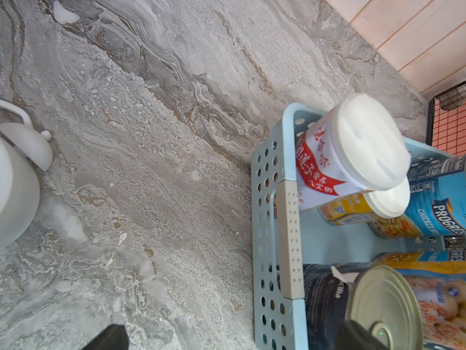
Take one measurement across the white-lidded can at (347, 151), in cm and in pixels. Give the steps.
Physical size ≈ 5.6 cm
Edge pixels: (336, 106), (357, 193)
Size in the image = √((357 - 336)² + (193 - 106)²) = 89 px
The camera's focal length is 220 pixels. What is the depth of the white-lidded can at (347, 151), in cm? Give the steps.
Distance from the camera = focal length · physical size / size in the image = 220 · 5.6 / 89 = 13.8 cm
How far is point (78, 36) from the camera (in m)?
0.20
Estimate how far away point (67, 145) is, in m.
0.18
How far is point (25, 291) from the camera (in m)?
0.15
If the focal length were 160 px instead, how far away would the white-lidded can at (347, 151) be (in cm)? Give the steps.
Distance from the camera = focal length · physical size / size in the image = 160 · 5.6 / 89 = 10.1 cm
